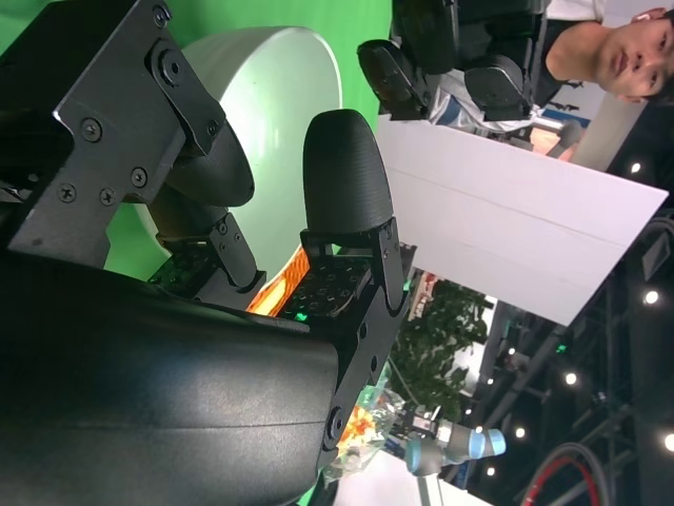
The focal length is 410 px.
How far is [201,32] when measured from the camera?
0.971 feet

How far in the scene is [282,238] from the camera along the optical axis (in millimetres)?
370

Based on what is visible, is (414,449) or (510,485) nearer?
(414,449)

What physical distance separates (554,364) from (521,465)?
1.288 meters

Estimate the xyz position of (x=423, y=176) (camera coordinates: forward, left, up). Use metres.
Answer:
(2.502, -0.495, 0.461)

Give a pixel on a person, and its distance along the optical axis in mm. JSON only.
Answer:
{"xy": [620, 53], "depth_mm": 796}

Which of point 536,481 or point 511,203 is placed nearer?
point 511,203

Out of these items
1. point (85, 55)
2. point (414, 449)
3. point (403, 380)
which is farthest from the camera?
point (403, 380)

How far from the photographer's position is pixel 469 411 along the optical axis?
18.379 feet

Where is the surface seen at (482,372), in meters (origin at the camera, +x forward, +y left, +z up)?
(5.626, -1.932, -1.663)

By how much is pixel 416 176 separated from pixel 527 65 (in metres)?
2.325

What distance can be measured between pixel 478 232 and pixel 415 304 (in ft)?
3.117

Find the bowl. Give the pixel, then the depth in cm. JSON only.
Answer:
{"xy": [279, 127], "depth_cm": 35.7}

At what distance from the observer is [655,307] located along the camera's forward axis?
3.903 meters

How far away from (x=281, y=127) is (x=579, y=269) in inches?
102.66

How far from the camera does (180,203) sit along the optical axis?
0.114 metres

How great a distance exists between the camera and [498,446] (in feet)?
4.030

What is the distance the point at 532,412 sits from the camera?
5017mm

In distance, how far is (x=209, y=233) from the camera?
119 mm
